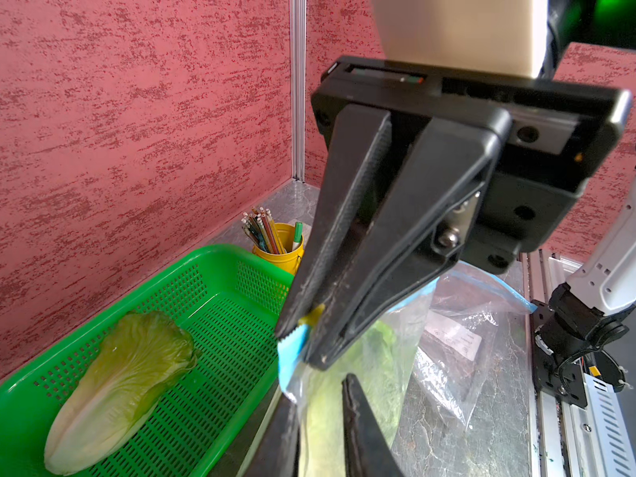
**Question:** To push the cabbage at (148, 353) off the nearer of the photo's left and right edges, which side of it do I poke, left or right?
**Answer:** right

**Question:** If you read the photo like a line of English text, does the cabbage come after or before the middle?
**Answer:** before

